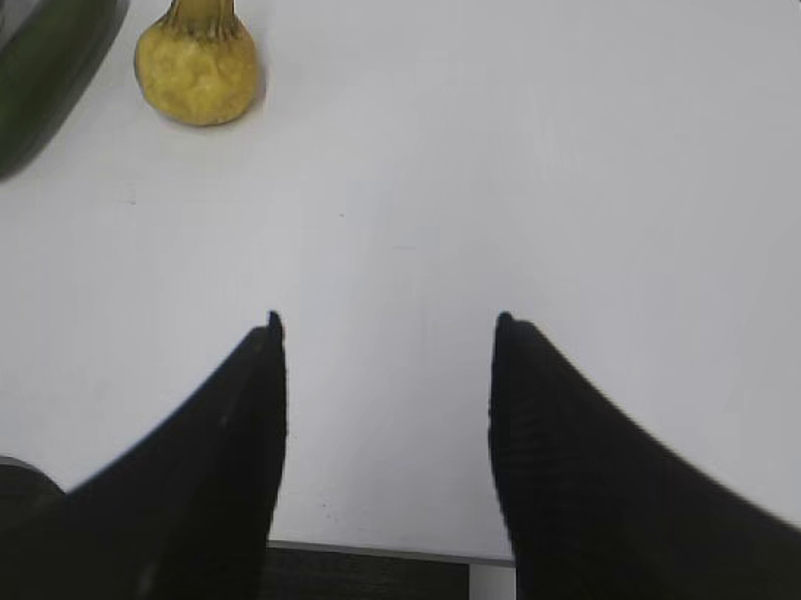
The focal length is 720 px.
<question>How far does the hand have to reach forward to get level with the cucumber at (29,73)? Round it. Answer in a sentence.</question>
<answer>The remaining forward travel before the fingers are even with the cucumber at (29,73) is 0.30 meters.</answer>
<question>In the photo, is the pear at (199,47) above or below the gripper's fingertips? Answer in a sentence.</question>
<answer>The pear at (199,47) appears above the gripper's fingertips in the photo.</answer>
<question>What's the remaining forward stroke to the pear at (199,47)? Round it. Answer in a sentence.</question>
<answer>For the fingertips to be even with the pear at (199,47), the arm must advance 0.29 meters.</answer>
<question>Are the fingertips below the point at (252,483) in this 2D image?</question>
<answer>No.</answer>
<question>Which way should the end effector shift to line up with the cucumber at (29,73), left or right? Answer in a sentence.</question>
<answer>To grasp the cucumber at (29,73), the jaws have to slide left.</answer>
